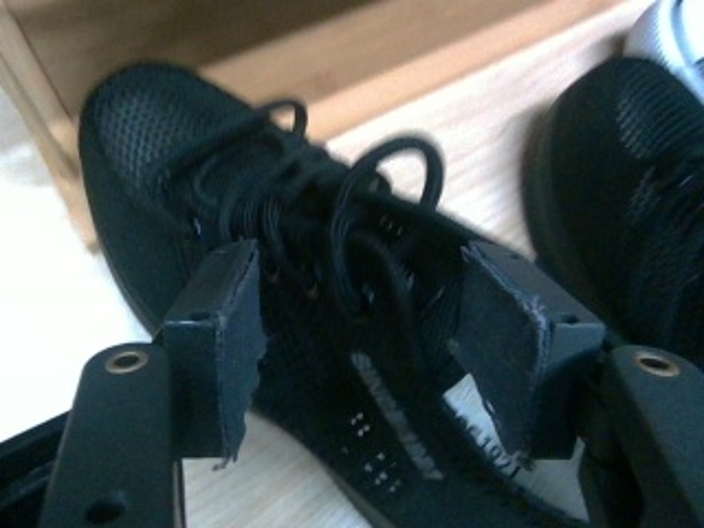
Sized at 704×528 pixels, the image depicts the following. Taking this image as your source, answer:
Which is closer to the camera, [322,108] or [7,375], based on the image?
[7,375]

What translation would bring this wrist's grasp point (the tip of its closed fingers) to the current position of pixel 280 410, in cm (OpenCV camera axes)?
(-2.6, 4.3, 5.1)

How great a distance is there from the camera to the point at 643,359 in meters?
0.073

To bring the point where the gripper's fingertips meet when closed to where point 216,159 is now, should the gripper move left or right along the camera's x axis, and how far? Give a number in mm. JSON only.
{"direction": "left", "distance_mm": 50}

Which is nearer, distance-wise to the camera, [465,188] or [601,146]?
[601,146]

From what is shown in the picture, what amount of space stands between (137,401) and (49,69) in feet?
0.872

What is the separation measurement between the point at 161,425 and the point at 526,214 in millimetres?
239

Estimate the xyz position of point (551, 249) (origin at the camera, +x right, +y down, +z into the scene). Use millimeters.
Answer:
(95, -7, 235)

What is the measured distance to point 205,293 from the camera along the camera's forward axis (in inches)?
3.17

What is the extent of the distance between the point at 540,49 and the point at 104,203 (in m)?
0.281

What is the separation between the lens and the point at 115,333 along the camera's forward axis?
20.4 centimetres

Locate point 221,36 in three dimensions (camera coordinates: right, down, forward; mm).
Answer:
(-78, -135, 277)

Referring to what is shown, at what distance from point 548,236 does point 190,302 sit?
0.657ft

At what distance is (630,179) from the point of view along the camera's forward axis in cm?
20.8

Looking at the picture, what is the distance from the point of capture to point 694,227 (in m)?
0.179

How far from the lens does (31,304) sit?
20.4 centimetres

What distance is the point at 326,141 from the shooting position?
10.34 inches

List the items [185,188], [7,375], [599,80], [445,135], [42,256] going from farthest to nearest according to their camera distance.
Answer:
[445,135], [599,80], [42,256], [7,375], [185,188]

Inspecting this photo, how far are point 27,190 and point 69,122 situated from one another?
4.1cm

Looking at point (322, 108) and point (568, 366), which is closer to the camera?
point (568, 366)

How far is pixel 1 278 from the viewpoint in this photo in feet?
0.678

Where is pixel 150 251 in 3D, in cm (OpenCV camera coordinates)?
(-7.6, -0.5, 17.5)

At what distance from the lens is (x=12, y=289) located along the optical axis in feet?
0.674

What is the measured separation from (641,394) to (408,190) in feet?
0.654

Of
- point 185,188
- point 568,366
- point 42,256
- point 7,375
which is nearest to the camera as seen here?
point 568,366

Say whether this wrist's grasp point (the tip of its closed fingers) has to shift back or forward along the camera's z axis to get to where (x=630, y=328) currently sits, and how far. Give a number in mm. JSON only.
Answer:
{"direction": "forward", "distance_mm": 79}

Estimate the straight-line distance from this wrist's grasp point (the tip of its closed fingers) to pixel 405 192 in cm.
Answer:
15.1
